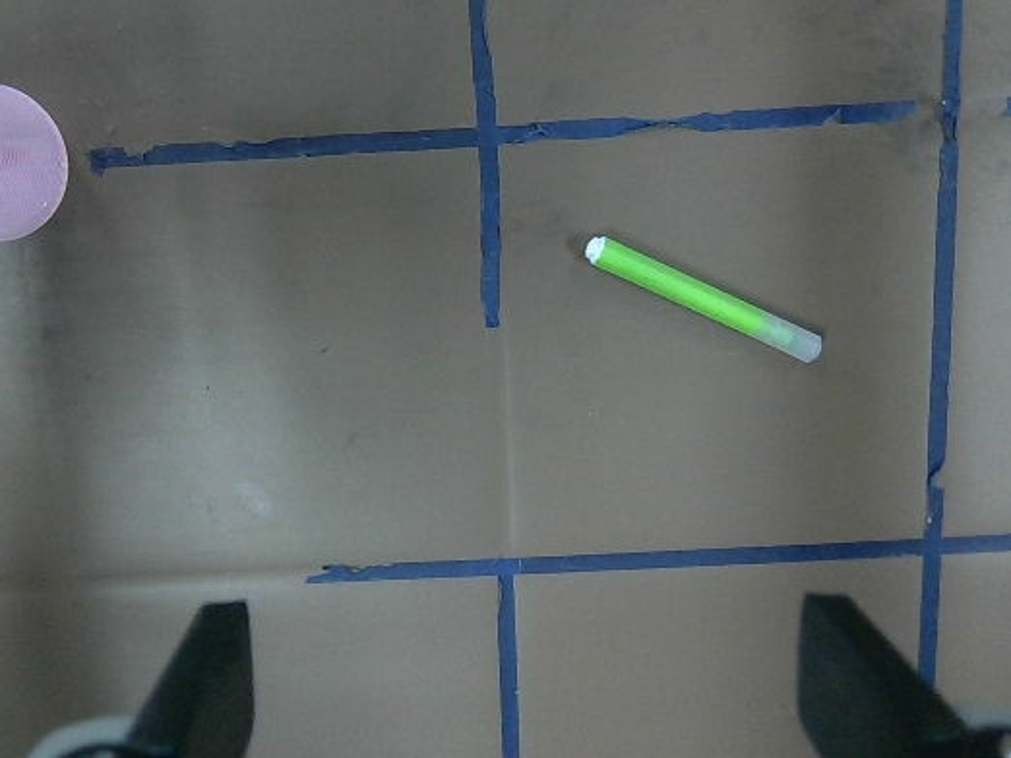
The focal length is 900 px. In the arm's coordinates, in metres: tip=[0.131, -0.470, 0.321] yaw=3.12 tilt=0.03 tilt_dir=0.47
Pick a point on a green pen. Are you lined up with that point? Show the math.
Green pen: pixel (611, 254)
Where the gripper would land: (492, 336)
Offset right in the picture ≈ 0.062 m
Offset up in the picture ≈ 0.044 m
Picture right, in the arm's axes = (cos(yaw), sin(yaw)) = (cos(3.12), sin(3.12)) = (-1.000, 0.022)
Picture up, in the arm's axes = (-sin(yaw), cos(yaw)) = (-0.022, -1.000)
Move = offset right × picture right + offset up × picture up = 0.062 × (-1.000, 0.022) + 0.044 × (-0.022, -1.000) = (-0.063, -0.043) m
New position = tip + move = (0.131, -0.470) + (-0.063, -0.043) = (0.068, -0.513) m
Distance to move = √((-0.063)² + (-0.043)²) = 0.076 m
Lined up (within 0.02 m)? 0.076 ≥ 0.02, so no
